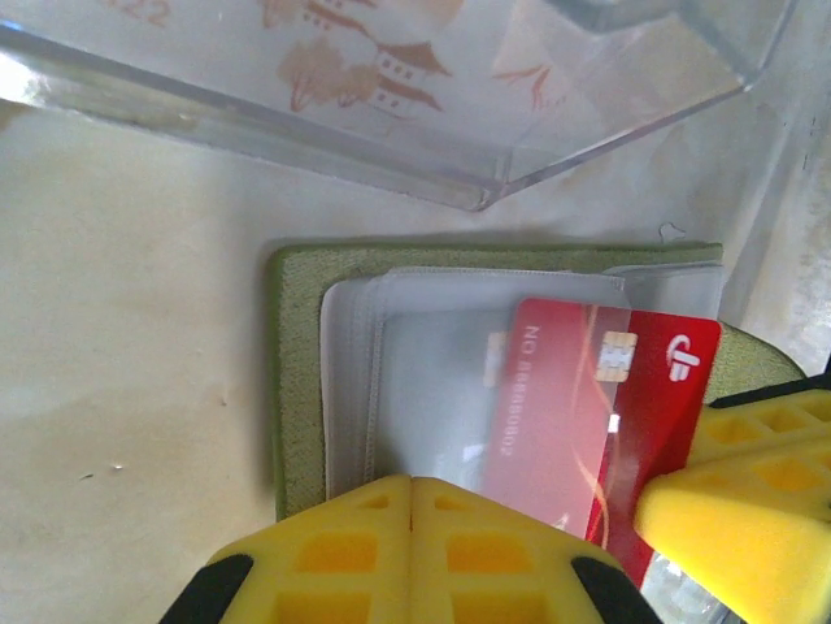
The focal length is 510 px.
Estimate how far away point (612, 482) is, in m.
0.116
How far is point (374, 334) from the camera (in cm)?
8.2
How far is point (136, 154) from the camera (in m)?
0.063
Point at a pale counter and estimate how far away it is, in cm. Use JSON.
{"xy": [130, 390], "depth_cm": 6.8}
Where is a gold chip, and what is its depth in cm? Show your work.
Location: (620, 349)
Endpoints: (610, 382), (620, 332)
Apparent size = √((620 − 610)² + (382 − 332)²) = 51 px
Real size ≈ 1.1 cm
Distance from the camera = focal length × real size ÷ apparent size = 510 × 1.1 ÷ 51 = 11.0 cm
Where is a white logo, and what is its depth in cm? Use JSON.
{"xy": [684, 355], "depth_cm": 11.0}
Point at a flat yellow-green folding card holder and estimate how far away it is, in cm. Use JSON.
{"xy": [296, 390], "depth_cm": 7.9}
